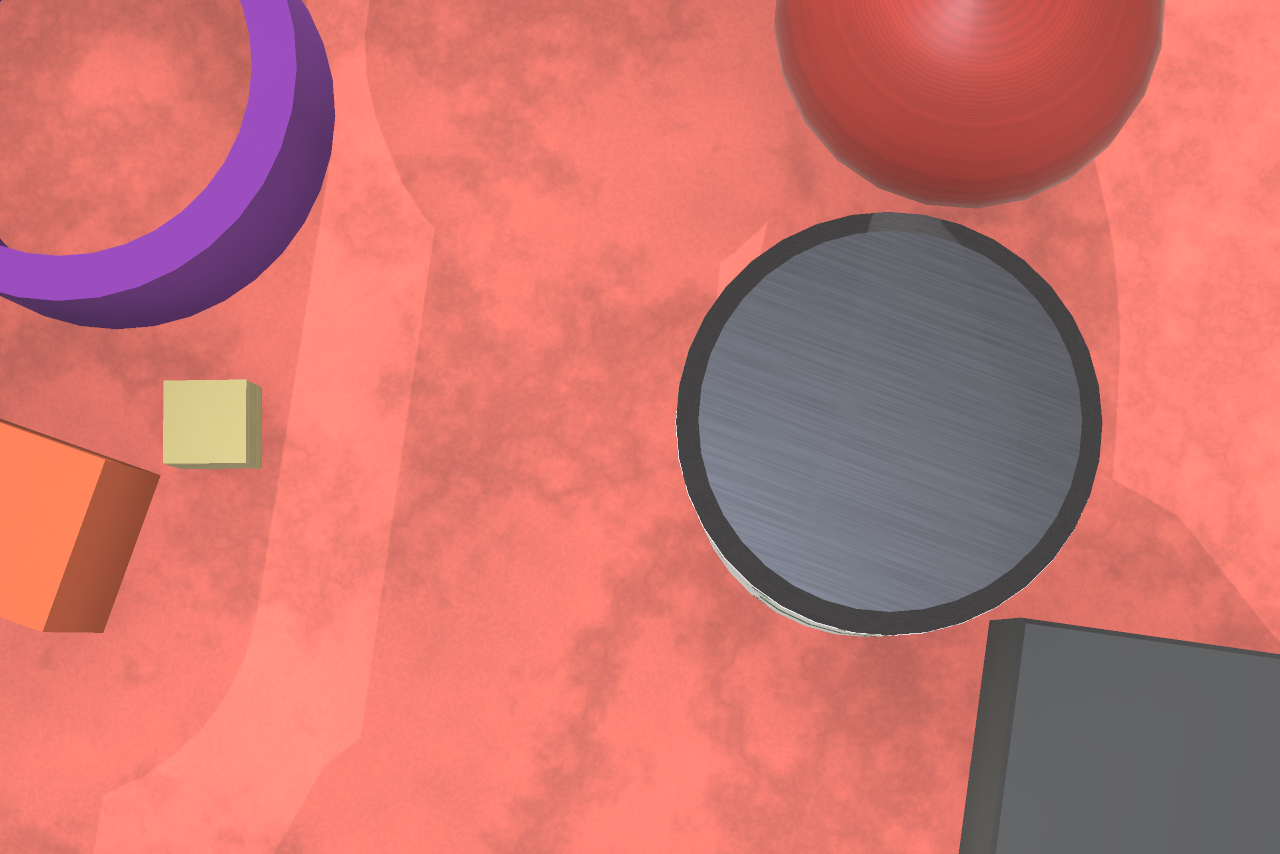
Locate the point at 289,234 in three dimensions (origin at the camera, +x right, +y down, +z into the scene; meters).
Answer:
(-0.076, -0.042, 0.564)

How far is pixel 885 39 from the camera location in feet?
1.636

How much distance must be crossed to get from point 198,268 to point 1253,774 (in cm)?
23.0

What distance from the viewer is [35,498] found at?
0.518 metres

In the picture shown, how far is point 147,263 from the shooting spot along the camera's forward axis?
1.710ft

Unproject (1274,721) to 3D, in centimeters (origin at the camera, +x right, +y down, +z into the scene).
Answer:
(11.8, 5.5, 48.3)

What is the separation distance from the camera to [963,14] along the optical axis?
0.494 meters

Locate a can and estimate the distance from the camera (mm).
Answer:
[888,425], 450 mm

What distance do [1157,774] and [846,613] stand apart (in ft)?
0.253

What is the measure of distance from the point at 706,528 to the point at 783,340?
0.035m

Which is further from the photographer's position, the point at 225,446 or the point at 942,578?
the point at 225,446

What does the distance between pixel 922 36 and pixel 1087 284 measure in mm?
89

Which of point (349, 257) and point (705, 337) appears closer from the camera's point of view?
point (705, 337)

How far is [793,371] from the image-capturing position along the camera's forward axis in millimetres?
451

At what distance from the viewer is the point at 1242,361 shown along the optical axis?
558 millimetres

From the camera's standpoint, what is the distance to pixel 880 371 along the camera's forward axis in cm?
45.1

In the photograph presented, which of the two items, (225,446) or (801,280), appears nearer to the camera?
(801,280)

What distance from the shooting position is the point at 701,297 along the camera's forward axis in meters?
0.564
